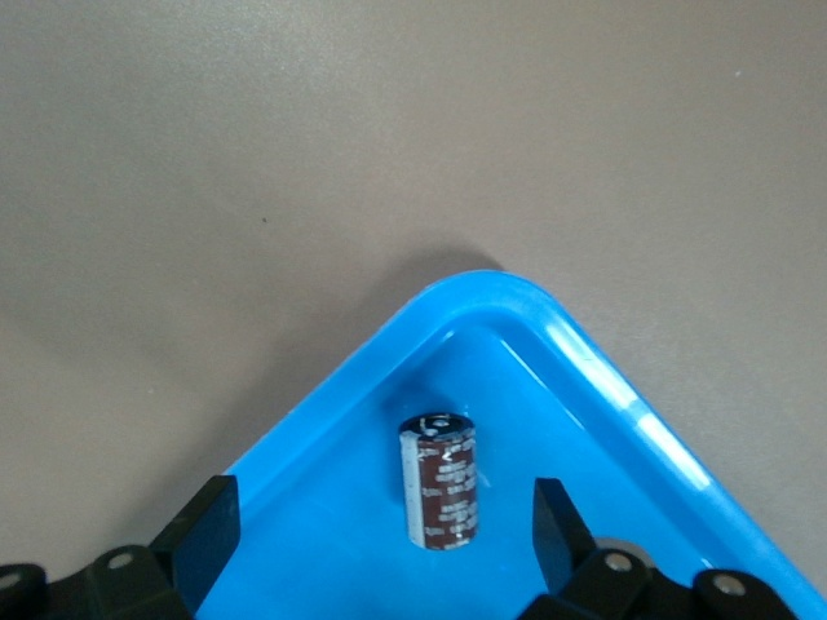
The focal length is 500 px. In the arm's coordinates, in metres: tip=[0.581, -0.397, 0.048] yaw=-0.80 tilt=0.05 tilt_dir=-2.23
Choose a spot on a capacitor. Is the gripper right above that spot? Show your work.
Capacitor: at (443, 481)
Going straight down, the gripper lands at: (392, 443)
Gap right in the image ≈ 0.021 m
Gap up in the image ≈ -0.003 m
Image right, in the arm's axes = (cos(yaw), sin(yaw)) = (cos(-0.80), sin(-0.80)) = (0.697, -0.717)
Image up, in the arm's axes = (-sin(yaw), cos(yaw)) = (0.717, 0.697)
Move = gap right · image right + gap up · image up = 0.021 · (0.697, -0.717) + (-0.003) · (0.717, 0.697) = (0.012, -0.017) m
New position = tip + move = (0.581, -0.397) + (0.012, -0.017) = (0.593, -0.414) m
Length of the move = √(0.012² + (-0.017)²) = 0.021 m
Lined up (within 0.02 m)? 0.021 ≥ 0.02, so no
